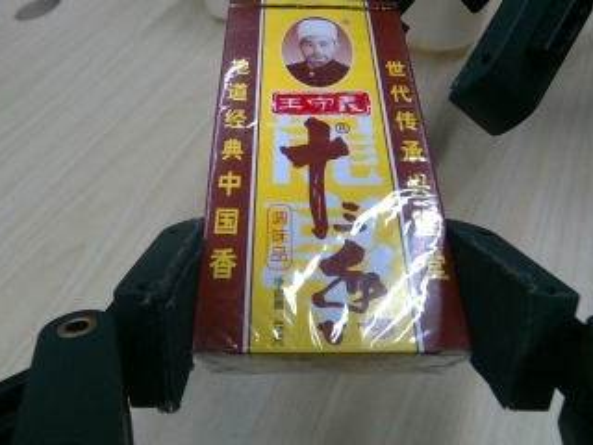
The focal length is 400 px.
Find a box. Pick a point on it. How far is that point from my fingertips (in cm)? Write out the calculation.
Where the fingertips would meet: pixel (323, 249), depth ≈ 11.4 cm
Box: pixel (328, 284), depth ≈ 7.9 cm
Forward = object depth - fingertip depth = 7.9 - 11.4 = -3.5 cm
Right of the fingertips ≈ -0.2 cm
Down from the fingertips ≈ 0.5 cm
Straight-line distance = √(forward² + right² + down²) = √((-3.5)² + (-0.2)² + 0.5²) = 3.5 cm
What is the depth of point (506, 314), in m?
0.069
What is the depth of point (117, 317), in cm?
6.5
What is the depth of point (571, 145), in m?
0.205
